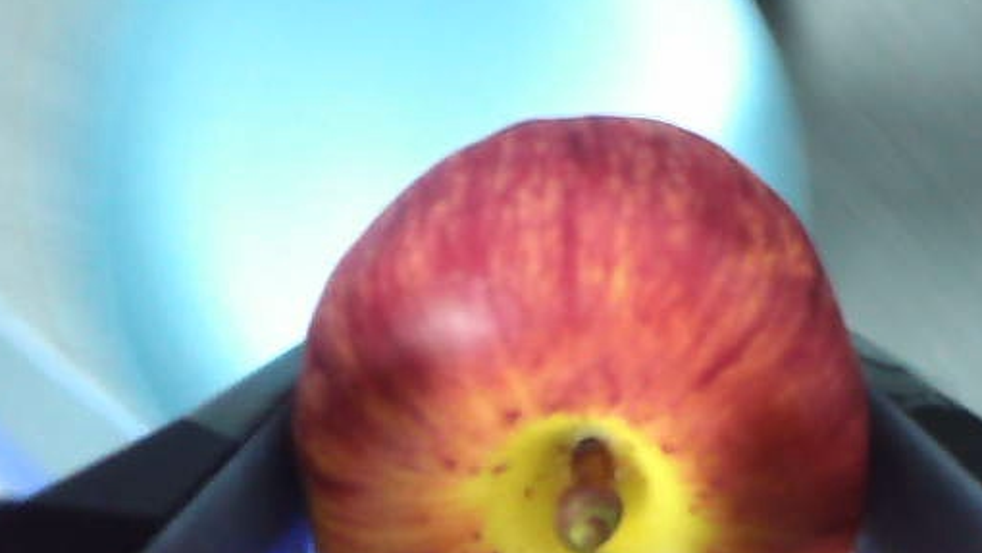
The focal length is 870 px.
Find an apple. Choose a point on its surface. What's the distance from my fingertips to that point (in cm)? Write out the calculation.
Where the fingertips would meet: pixel (582, 338), depth ≈ 13.4 cm
Apple: pixel (582, 355), depth ≈ 7.7 cm
Ahead = object depth - fingertip depth = 7.7 - 13.4 = -5.7 cm
Right of the fingertips ≈ 0.0 cm
Down from the fingertips ≈ -0.9 cm
Total distance = sqrt(ahead^2 + right^2 + down^2) = sqrt((-5.7)^2 + 0.0^2 + (-0.9)^2) = 5.8 cm
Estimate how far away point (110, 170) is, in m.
0.255
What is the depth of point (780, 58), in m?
0.228
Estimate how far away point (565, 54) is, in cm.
23.7
